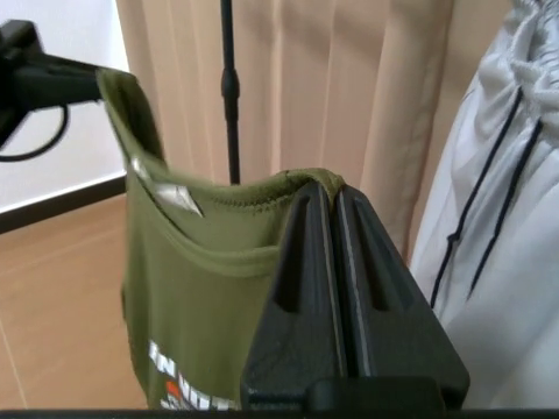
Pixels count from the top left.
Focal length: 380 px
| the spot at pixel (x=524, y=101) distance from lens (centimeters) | 28.1 |
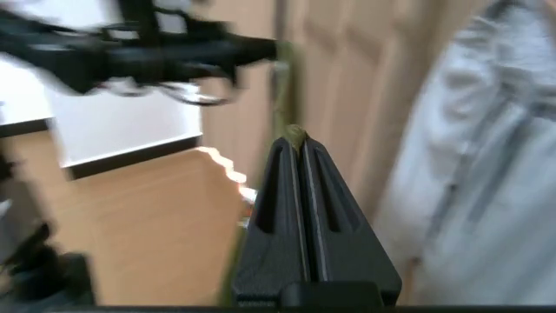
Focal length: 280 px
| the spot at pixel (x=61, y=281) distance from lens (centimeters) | 48.9 |
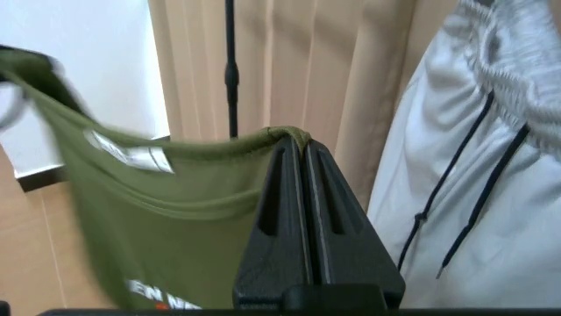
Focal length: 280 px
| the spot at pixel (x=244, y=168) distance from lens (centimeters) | 14.8 |
